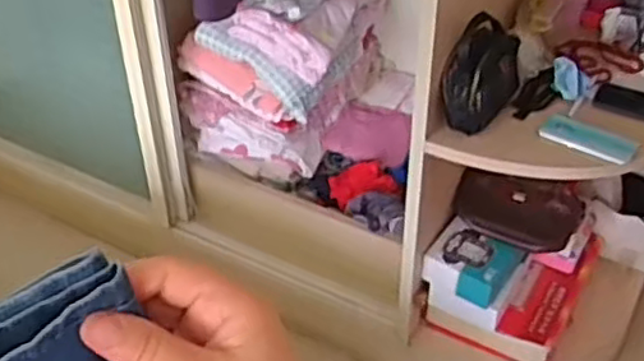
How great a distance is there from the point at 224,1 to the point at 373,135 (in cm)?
50.6

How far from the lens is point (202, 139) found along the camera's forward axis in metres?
1.887

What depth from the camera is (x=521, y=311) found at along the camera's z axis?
66.48 inches

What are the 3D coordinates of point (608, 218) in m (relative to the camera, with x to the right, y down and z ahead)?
(0.695, 0.093, 1.878)

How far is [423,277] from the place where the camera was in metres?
1.648

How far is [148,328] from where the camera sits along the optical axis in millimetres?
317

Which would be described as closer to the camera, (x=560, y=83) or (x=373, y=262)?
(x=560, y=83)

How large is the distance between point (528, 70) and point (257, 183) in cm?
72.7

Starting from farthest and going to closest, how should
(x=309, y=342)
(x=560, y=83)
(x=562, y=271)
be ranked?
(x=309, y=342), (x=562, y=271), (x=560, y=83)

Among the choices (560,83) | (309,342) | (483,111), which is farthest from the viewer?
(309,342)

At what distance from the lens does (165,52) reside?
1688 mm

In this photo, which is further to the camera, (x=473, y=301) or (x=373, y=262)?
(x=373, y=262)

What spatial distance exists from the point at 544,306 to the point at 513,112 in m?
0.525

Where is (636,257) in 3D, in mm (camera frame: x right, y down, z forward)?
(779, 190, 1919)

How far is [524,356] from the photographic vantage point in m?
1.657

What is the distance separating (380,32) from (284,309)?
0.765 meters

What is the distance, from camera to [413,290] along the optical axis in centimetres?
165.1

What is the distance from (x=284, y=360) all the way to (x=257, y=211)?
1604 millimetres

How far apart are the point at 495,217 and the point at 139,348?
1428 mm

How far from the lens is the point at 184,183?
1.933m

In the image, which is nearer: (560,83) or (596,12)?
(560,83)

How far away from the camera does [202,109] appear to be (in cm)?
185.9

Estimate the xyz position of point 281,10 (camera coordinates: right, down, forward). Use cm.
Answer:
(-8.6, -36.8, 168.9)
